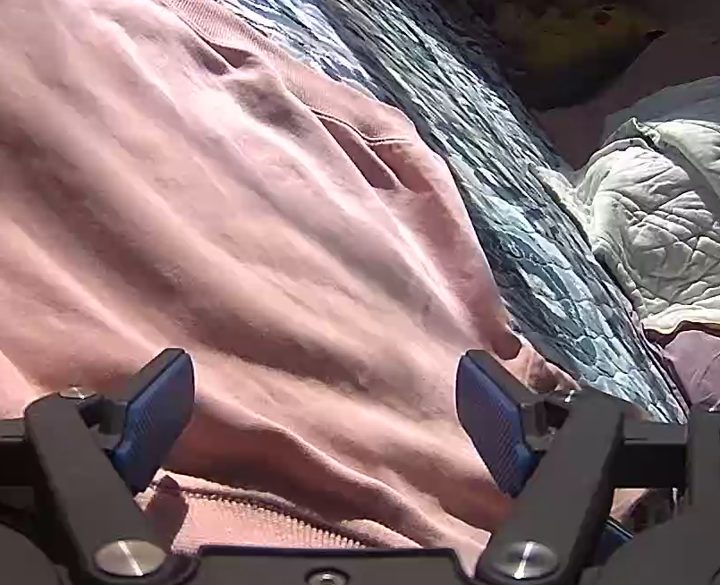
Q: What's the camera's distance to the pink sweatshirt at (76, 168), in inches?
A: 7.9
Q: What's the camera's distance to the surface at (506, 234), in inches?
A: 23.9
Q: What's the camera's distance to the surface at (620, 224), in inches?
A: 36.2
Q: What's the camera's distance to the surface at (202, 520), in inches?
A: 6.3
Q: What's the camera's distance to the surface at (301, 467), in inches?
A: 7.6
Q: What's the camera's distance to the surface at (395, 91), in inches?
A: 24.5
